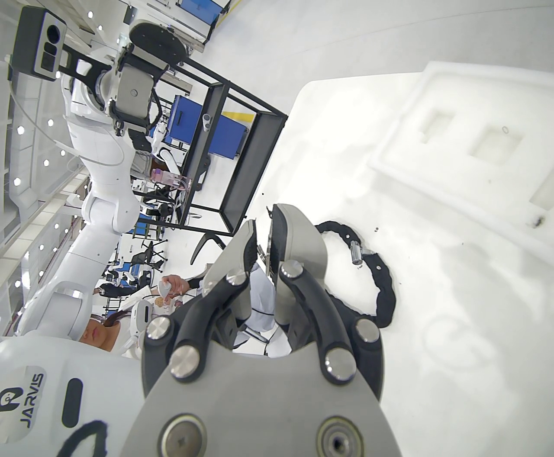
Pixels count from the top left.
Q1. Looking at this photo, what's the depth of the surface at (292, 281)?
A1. 3.0 in.

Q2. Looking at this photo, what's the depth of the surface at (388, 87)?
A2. 16.8 in.

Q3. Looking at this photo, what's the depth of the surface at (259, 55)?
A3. 102.5 in.

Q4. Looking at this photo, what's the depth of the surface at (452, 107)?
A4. 11.9 in.

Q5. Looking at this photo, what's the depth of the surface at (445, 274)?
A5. 11.7 in.

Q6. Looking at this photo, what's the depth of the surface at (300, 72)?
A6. 70.5 in.

